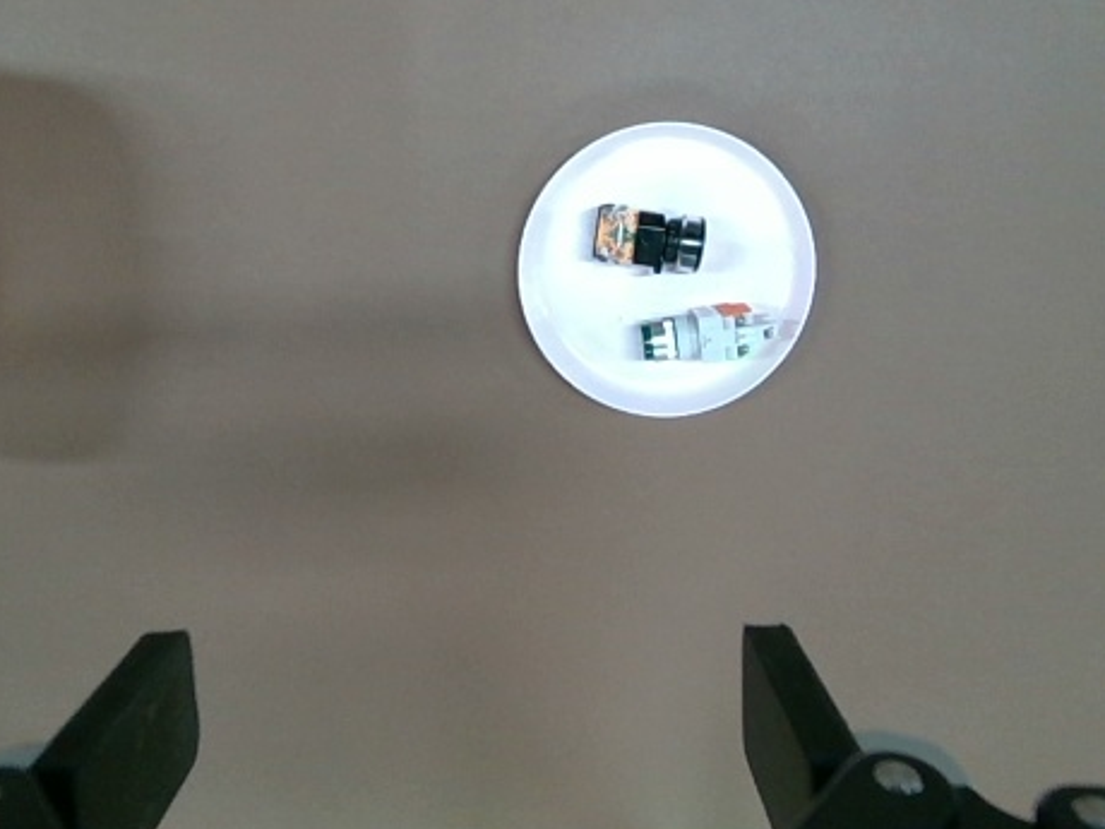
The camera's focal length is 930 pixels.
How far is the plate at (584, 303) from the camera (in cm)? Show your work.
True size ~ 18.7 cm
Edge pixels: (562, 374), (772, 164)
Size in the image = sqrt((772 - 562)**2 + (374 - 164)**2) = 297 px
Distance = focal length * true size / size in the image = 930 * 18.7 / 297 = 58.6 cm
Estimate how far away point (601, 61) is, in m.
0.578
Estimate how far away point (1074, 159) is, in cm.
57.7
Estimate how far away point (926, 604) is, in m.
0.624
